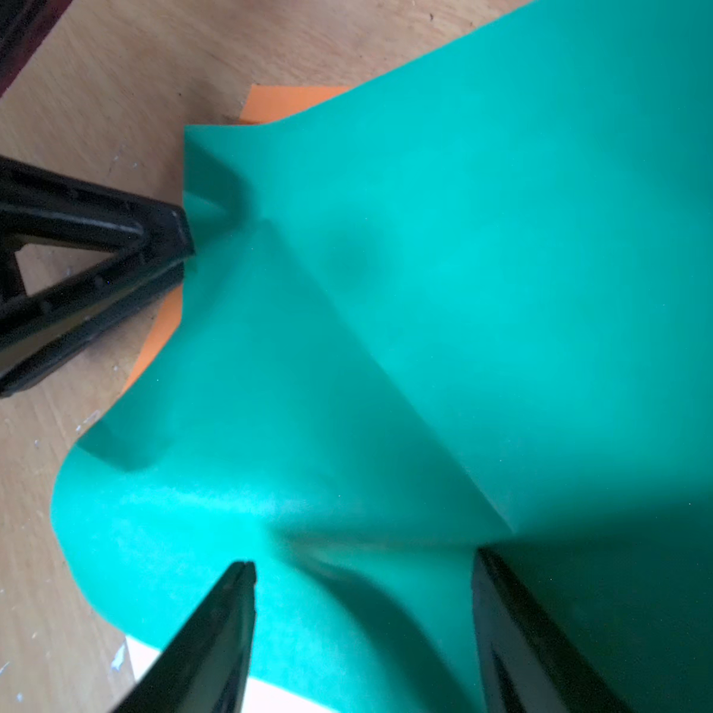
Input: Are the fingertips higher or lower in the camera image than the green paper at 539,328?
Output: lower
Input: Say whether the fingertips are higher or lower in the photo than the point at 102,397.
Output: lower
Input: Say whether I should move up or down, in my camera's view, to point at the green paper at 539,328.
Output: up
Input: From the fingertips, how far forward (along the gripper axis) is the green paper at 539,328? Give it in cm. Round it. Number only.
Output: 3
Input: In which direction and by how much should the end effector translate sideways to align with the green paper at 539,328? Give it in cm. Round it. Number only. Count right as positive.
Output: +5
